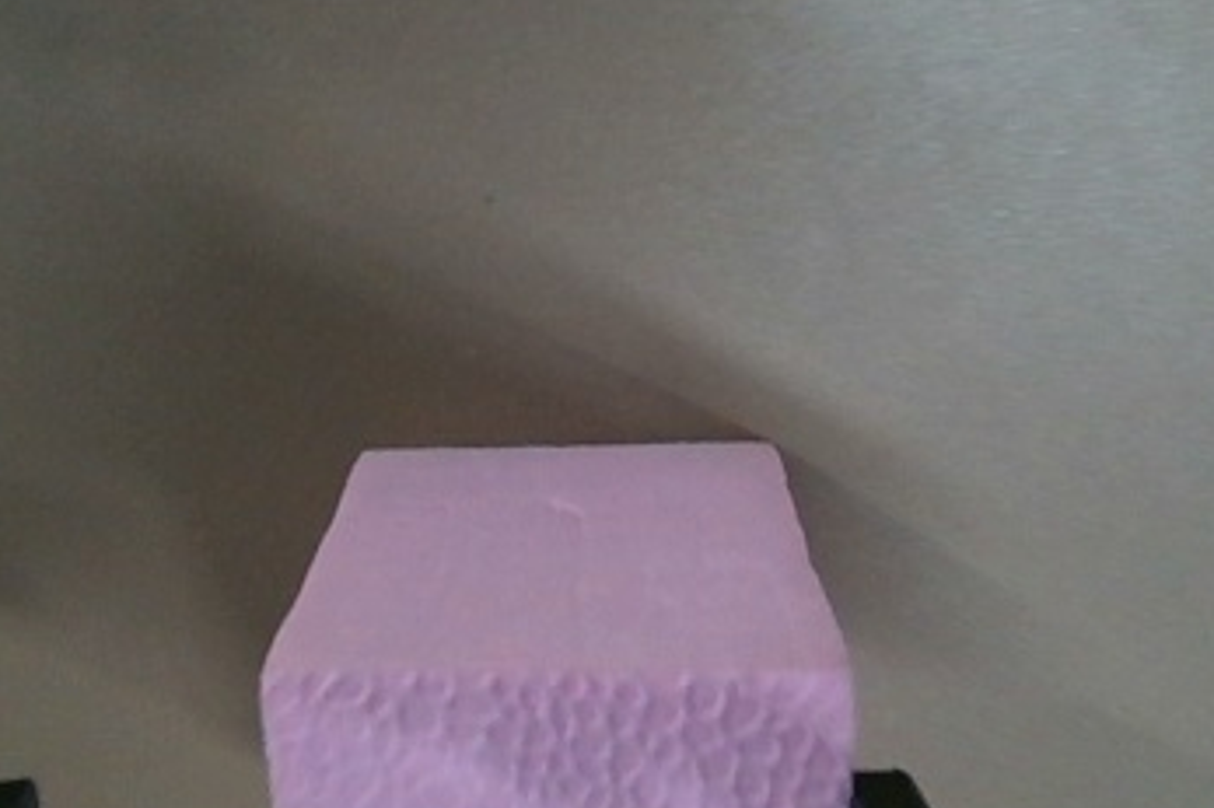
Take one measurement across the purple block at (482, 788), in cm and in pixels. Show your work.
Physical size ≈ 5.9 cm
Edges: (274, 788), (848, 788)
Apparent size = 848 − 274 = 574 px
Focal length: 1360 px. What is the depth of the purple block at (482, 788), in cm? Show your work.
Distance = focal length × physical size ÷ apparent size = 1360 × 5.9 ÷ 574 = 14.0 cm
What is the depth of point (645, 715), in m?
0.14
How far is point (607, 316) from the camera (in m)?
0.19
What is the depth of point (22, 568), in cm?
20.6
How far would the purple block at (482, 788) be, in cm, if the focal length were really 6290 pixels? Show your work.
Distance = focal length × physical size ÷ apparent size = 6290 × 5.9 ÷ 574 = 64.7 cm
